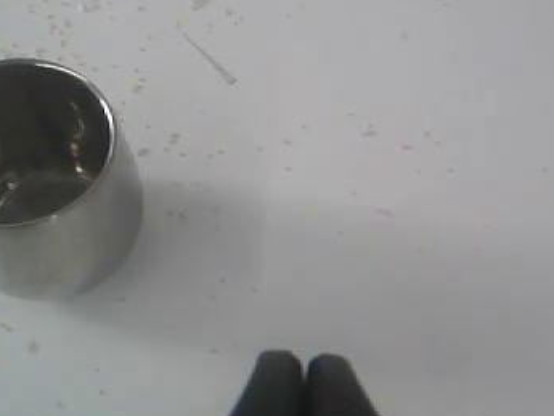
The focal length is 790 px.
Does the gap between the lens and the point at (95, 392) exceed 160 millimetres? True or false?
true
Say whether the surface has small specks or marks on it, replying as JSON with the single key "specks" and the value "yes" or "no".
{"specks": "yes"}
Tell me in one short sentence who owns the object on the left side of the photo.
I can't tell from the photo who owns it.
Find the depth of the small steel cup located at (23, 175).
roughly 361 millimetres
How far is the point at (391, 101) from where the picture was taken?
roughly 411 millimetres
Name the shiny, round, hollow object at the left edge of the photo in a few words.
a metal cup
Which of the two, the point at (357, 47) or the point at (8, 108), is further from the camera?
the point at (357, 47)
